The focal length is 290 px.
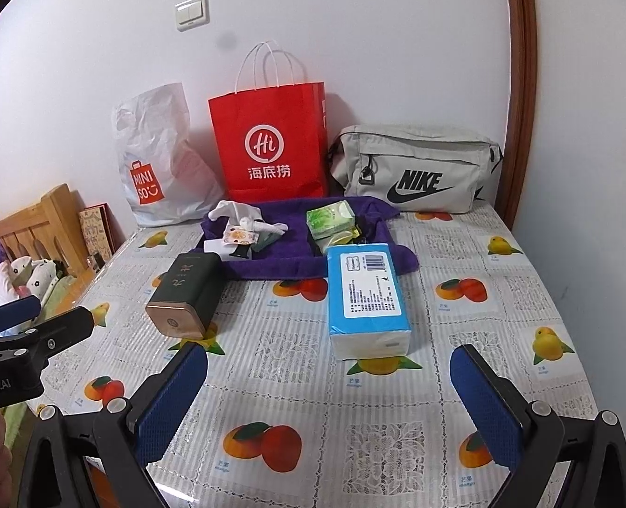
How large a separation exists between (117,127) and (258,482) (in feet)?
2.27

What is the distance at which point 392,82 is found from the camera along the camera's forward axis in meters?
0.57

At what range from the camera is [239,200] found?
26.13 inches

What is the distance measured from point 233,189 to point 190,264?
0.975ft

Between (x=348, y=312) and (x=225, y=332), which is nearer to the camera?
(x=348, y=312)

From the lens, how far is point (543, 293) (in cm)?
36.3

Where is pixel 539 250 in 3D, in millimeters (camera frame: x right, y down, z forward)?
(560, -15, 549)

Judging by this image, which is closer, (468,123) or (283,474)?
(283,474)

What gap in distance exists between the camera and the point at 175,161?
1.770ft

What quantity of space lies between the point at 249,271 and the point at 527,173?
70.9 centimetres

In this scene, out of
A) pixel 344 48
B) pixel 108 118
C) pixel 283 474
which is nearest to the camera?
pixel 283 474

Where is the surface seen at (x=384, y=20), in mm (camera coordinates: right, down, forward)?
(153, -538, 481)

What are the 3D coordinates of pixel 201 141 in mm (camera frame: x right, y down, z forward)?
(-302, -302, 693)

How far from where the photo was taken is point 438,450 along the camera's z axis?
0.707 ft

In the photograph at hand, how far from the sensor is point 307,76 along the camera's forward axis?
584 millimetres

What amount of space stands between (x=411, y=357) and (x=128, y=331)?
1.386 ft

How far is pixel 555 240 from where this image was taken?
48.3cm

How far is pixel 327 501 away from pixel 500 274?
422 millimetres

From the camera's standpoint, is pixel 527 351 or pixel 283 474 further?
pixel 527 351

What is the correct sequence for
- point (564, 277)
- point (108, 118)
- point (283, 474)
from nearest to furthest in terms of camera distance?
point (283, 474)
point (564, 277)
point (108, 118)

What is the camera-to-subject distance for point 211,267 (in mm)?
403

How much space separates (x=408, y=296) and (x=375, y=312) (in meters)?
0.11

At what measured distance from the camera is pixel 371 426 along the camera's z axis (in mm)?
252
